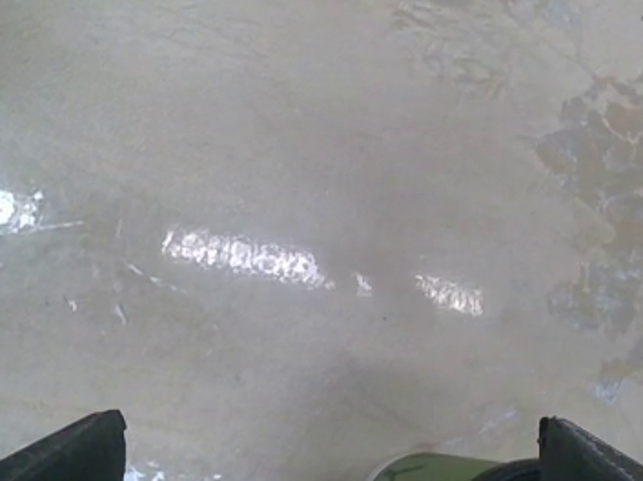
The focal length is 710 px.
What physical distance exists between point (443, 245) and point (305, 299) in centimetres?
7.8

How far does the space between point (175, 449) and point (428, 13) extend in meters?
0.248

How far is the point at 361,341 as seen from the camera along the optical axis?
13.41 inches

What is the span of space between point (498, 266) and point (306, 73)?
0.137 m

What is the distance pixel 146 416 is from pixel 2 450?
5.8 cm

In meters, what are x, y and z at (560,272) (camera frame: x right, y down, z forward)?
(0.130, 0.017, 0.380)

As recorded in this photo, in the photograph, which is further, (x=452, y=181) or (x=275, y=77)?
(x=452, y=181)

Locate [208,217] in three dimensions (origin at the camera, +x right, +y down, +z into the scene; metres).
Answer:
(-0.050, -0.010, 0.326)

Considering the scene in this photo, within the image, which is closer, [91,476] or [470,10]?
[91,476]

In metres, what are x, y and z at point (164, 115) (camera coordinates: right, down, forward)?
(-0.069, -0.054, 0.326)

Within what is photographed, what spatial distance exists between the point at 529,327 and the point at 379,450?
10.5 centimetres

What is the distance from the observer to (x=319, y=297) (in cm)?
33.7

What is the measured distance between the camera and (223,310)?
1.059 ft

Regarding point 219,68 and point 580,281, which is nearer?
point 219,68

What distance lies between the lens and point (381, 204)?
353mm

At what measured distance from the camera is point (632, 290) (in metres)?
0.393

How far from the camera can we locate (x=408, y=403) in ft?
1.128

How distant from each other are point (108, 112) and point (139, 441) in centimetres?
14.3

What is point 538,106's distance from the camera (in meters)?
0.389

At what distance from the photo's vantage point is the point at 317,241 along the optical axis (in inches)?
13.41

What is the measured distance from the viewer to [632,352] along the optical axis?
0.389m

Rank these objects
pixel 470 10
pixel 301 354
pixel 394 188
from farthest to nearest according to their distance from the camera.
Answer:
pixel 470 10
pixel 394 188
pixel 301 354

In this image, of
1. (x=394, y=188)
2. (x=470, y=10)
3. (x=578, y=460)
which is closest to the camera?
(x=578, y=460)
